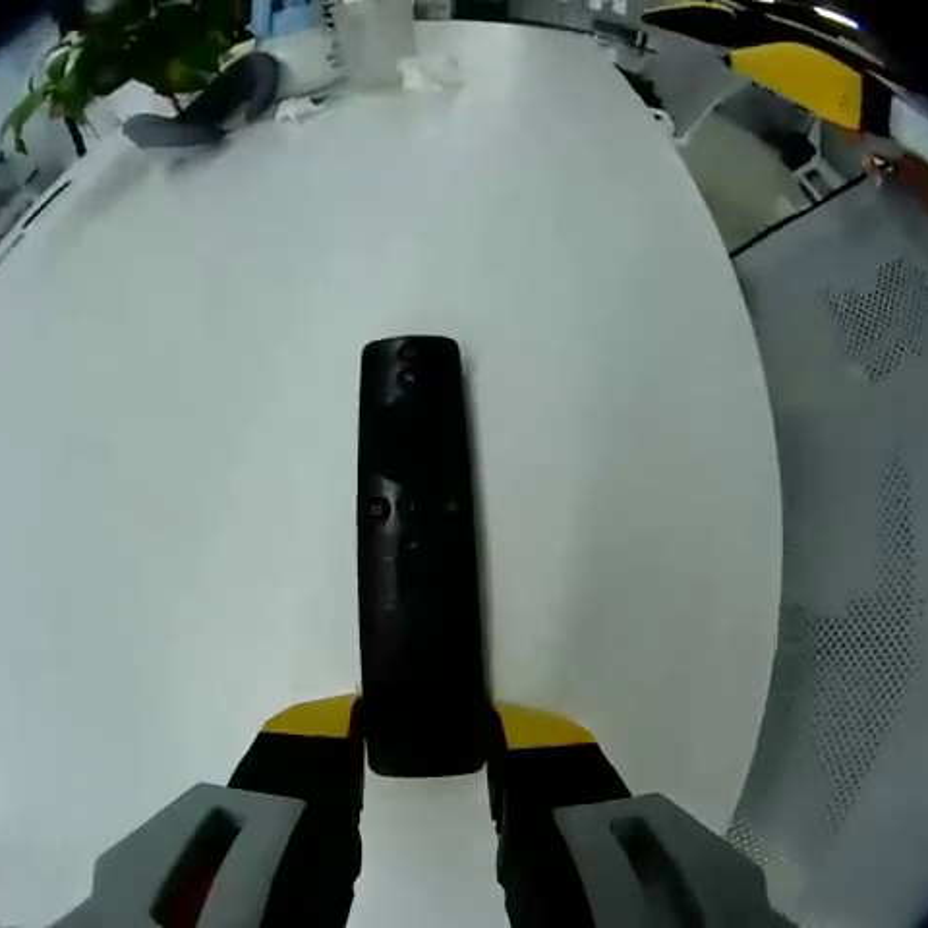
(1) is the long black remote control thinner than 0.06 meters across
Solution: Yes.
